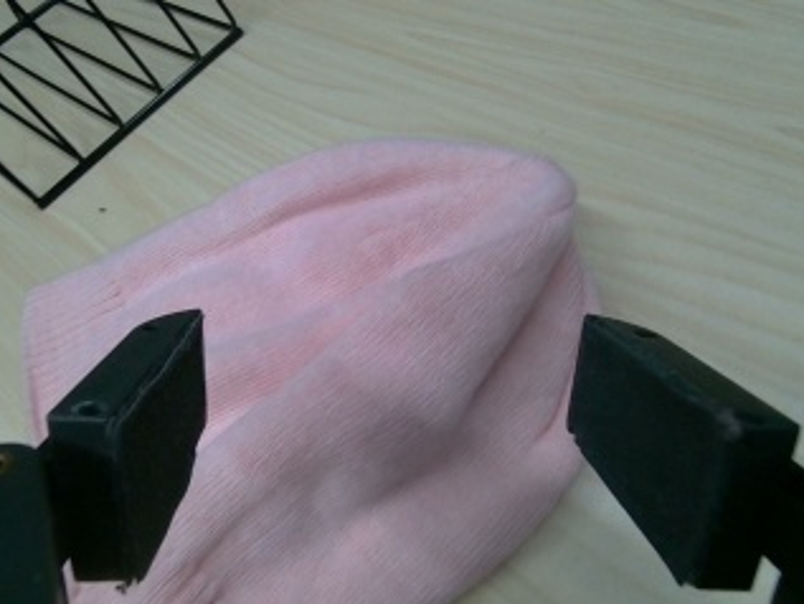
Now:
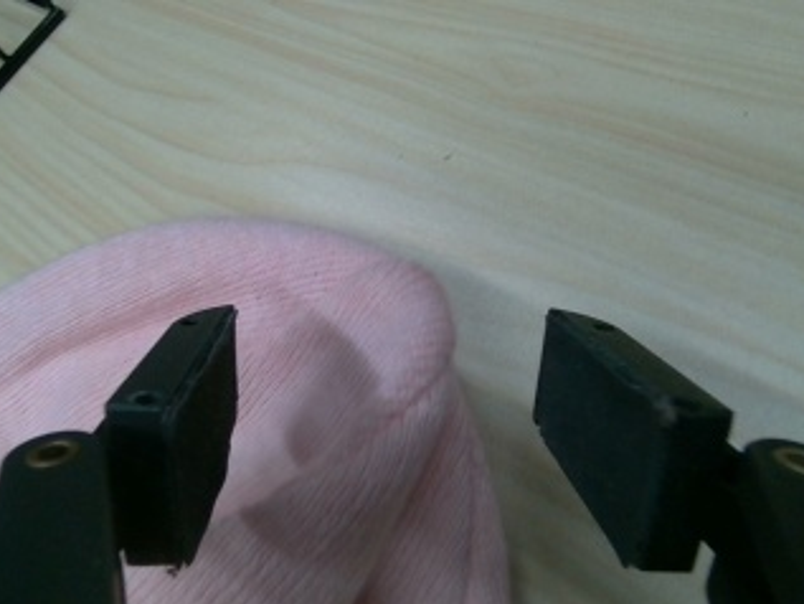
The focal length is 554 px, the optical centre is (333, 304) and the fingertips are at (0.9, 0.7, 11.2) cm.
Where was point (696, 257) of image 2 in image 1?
[709, 188]
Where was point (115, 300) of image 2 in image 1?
[345, 178]
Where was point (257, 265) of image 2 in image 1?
[443, 160]
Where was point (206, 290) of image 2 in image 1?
[406, 176]
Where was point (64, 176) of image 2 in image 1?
[251, 134]
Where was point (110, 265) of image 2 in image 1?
[340, 159]
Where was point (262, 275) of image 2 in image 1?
[446, 166]
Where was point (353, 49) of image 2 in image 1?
[472, 66]
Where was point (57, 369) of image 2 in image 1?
[294, 225]
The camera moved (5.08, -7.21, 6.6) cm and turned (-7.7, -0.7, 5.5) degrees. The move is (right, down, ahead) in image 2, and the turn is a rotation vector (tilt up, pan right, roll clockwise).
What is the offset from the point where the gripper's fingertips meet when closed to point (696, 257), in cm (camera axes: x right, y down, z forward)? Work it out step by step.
In image 1: (709, 188)
Lens distortion: small
Without the rotation = (709, 188) rotated by (7.7, 0.7, -5.5) degrees = (718, 68)
Disparity in y = 68 - 257 = -189 px
Pixels from centre = 68 - 304 = -236 px
Depth = (focal length * move down - pixels from centre * move ahead) / disparity = (554 * (-7.21) - (-236) * 6.6) / (-189) = (-3994.34 - (-1557.6)) / (-189) = -2436.74 / (-189) = 12.9 cm
Right of the camera = (x - centre x) * depth / focal length = (696 - 333) * 12.9 / 554 = 8.5 cm
Down from the camera = (y - centre y) * depth / focal length = (257 - 304) * 12.9 / 554 = -1.1 cm
Offset = (right, down, depth) - fingertips = (8.5, -1.1, 12.9) - (0.9, 0.7, 11.2) = (7.6, -1.8, 1.7) cm
Between the fingers? no
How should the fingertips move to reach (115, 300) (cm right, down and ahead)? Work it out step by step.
In image 1: (345, 178)
Lens distortion: small
Without the rotation = (345, 178) rotated by (7.7, 0.7, -5.5) degrees = (336, 96)
Disparity in x = 336 - 115 = 221 px
Pixels from centre = 336 - 333 = 3 px
Depth = (focal length * move right - pixels from centre * move ahead) / disparity = (554 * 5.08 - 3 * 6.6) / 221 = (2814.32 - 19.8) / 221 = 2794.52 / 221 = 12.6 cm
Right of the camera = (x - centre x) * depth / focal length = (115 - 333) * 12.6 / 554 = -5.0 cm
Down from the camera = (y - centre y) * depth / focal length = (300 - 304) * 12.6 / 554 = -0.1 cm
Offset = (right, down, depth) - fingertips = (-5.0, -0.1, 12.6) - (0.9, 0.7, 11.2) = (-5.9, -0.8, 1.4) cm
Between the fingers? no
